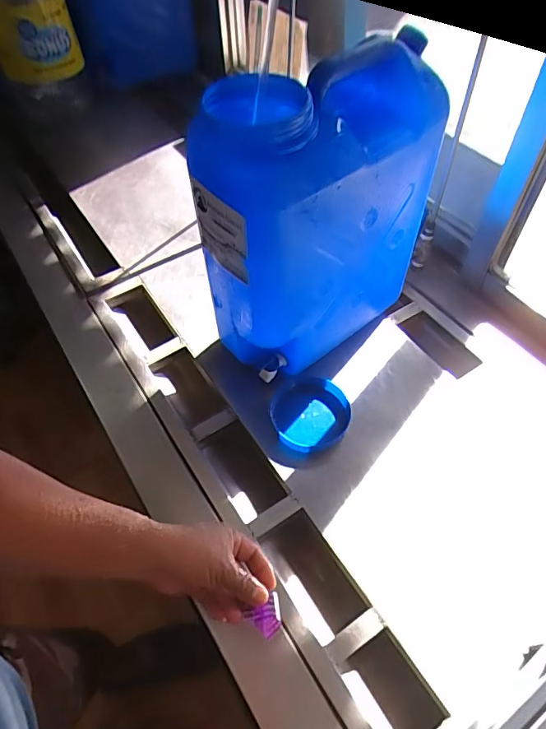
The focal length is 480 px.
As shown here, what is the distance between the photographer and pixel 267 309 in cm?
66.5

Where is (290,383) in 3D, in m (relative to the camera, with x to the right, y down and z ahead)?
(0.030, 0.032, 0.797)

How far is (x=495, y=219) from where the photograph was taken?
834 millimetres

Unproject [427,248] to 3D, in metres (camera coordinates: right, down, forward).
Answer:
(0.310, -0.232, 0.958)

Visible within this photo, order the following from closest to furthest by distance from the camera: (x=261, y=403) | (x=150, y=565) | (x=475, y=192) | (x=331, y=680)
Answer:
(x=150, y=565)
(x=331, y=680)
(x=261, y=403)
(x=475, y=192)

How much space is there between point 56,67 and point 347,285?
45.15 inches

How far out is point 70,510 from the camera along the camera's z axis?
0.401 metres

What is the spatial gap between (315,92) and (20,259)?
79.7cm

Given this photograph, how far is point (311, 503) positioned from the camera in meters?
0.682

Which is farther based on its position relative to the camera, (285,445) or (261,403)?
(261,403)

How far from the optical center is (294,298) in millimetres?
650

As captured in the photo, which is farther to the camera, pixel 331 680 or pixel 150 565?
pixel 331 680

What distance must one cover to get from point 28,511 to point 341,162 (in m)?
0.463

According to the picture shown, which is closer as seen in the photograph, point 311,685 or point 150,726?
point 311,685

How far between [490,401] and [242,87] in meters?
0.615

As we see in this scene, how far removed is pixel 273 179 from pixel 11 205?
0.976 metres

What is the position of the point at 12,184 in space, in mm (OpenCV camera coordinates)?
(-638, -441, 1170)

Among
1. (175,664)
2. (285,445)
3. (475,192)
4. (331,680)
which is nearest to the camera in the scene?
(331,680)

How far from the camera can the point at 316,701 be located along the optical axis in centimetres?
54.9

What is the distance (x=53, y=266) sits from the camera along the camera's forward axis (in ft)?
3.397

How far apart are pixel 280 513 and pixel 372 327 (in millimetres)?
381

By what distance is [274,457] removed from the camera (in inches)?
28.34

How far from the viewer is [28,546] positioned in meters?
0.375
